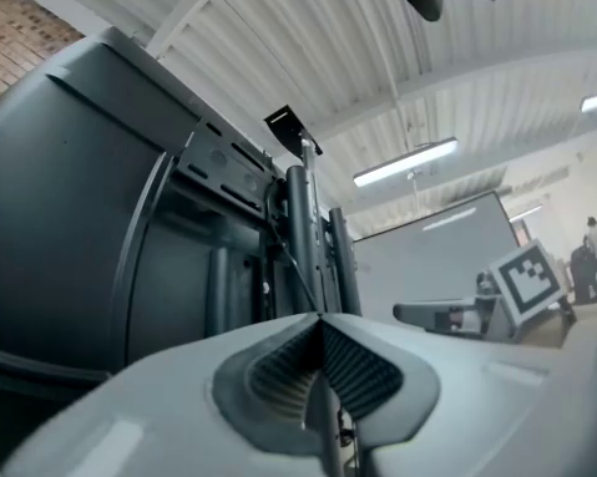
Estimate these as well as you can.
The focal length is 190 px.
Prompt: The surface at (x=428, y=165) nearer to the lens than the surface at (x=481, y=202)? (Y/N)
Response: N.

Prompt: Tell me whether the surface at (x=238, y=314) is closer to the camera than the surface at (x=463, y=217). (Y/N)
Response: Y.

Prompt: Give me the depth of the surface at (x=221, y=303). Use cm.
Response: About 25.3 centimetres.

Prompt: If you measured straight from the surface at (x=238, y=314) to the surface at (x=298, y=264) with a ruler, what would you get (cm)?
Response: About 11.7 centimetres.

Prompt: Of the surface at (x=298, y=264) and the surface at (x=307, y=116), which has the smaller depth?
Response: The surface at (x=298, y=264).

